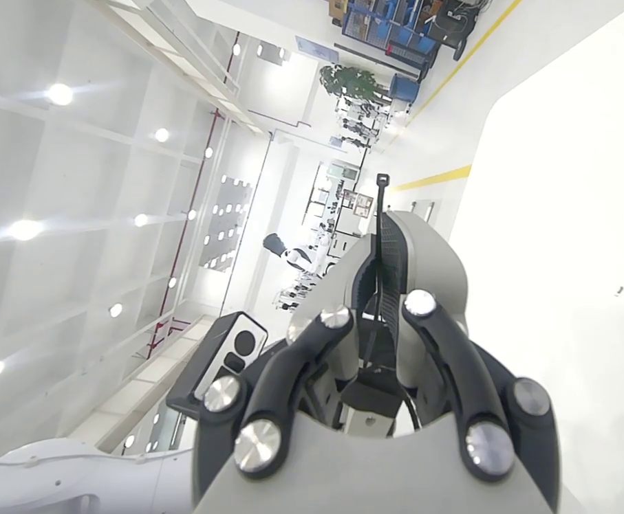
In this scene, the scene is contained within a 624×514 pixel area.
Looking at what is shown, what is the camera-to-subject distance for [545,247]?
380 millimetres

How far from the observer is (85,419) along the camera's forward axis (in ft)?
21.516

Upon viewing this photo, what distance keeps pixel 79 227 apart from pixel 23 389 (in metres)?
2.303

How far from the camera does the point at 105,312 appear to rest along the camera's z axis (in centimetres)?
641.9

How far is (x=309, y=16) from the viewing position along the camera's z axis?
436.7 centimetres

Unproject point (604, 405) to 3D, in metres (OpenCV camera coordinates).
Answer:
(0.289, 0.148, 0.261)

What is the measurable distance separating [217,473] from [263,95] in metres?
7.956

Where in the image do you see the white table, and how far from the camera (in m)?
(598, 165), 0.311 m

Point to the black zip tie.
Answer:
(382, 186)

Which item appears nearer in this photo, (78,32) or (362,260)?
(362,260)

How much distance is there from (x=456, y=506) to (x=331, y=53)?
5774 millimetres

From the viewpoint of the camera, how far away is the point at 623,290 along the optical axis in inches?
10.15

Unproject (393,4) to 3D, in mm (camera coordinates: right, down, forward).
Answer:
(1127, -3547, 3834)

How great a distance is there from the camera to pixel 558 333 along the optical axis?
33.0 cm

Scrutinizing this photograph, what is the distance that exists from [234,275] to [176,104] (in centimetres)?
376.0

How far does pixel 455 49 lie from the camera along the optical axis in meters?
3.238

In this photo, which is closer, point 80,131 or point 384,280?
point 384,280

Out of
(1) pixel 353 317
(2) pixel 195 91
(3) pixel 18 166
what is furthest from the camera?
(2) pixel 195 91

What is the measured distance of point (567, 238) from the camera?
342 millimetres
